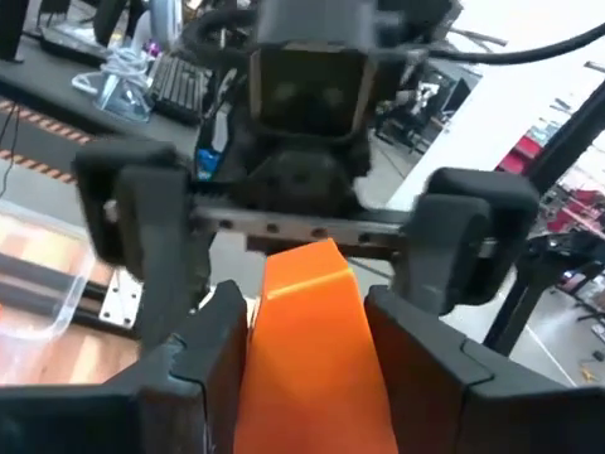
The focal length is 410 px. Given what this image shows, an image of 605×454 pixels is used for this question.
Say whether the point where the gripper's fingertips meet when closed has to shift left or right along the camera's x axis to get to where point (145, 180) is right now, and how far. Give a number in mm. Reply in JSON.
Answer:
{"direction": "left", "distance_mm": 61}

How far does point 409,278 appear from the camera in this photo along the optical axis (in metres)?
0.144

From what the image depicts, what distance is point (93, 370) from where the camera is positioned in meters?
0.520

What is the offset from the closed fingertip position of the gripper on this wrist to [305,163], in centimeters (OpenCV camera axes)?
(0.0, -4.6, 5.8)

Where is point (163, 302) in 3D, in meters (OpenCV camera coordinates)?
(-0.045, 0.024, 0.128)

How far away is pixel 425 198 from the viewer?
0.154 meters

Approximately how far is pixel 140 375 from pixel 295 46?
0.122 metres

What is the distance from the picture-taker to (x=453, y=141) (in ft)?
13.259

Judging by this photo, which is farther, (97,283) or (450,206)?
(97,283)

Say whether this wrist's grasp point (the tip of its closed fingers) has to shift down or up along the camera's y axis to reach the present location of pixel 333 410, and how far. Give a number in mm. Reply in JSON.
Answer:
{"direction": "down", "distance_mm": 17}

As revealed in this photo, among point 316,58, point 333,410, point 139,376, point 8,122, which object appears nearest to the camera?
point 139,376

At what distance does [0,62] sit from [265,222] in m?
0.897

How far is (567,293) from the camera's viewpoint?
557.4cm

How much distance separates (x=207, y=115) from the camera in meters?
1.037

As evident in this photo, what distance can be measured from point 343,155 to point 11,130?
270.4 centimetres

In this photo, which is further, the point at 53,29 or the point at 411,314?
the point at 53,29

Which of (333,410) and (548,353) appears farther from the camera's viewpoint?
(548,353)

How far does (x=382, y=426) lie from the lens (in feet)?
0.278

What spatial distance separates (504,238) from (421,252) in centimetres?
4.4

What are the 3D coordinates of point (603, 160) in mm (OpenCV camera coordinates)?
(2379, -525, 3416)

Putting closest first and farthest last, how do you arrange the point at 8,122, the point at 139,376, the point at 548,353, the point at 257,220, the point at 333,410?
the point at 139,376
the point at 333,410
the point at 257,220
the point at 8,122
the point at 548,353

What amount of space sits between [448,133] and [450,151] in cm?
18.3

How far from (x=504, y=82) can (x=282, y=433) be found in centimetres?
423.9

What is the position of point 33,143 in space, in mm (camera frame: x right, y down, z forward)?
(-1560, -487, 2238)

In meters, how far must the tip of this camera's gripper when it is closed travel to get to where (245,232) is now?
0.073

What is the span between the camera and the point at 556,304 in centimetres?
493.2

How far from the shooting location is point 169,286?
0.132m
